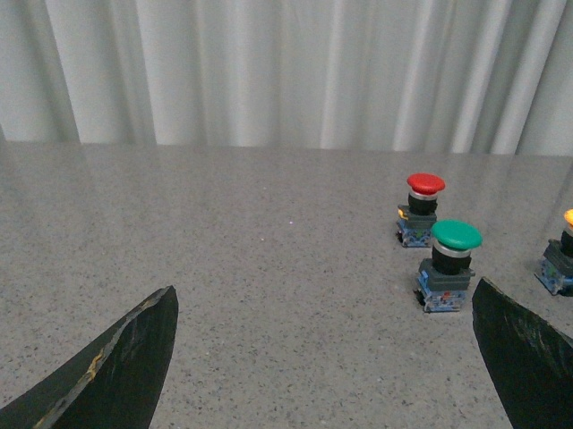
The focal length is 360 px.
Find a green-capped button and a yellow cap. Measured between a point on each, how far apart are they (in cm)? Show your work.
Green-capped button: pixel (457, 234), depth ≈ 27.7 cm
Yellow cap: pixel (568, 214), depth ≈ 30.9 cm
Offset in the image plane ≈ 11.5 cm
Depth offset = 30.9 - 27.7 = 3.2 cm
Distance = √(offset in the image plane² + depth offset²) = √(11.5² + 3.2²) = 11.9 cm
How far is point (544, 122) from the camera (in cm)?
66.0
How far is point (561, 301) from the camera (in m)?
0.323
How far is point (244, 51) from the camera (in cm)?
60.7
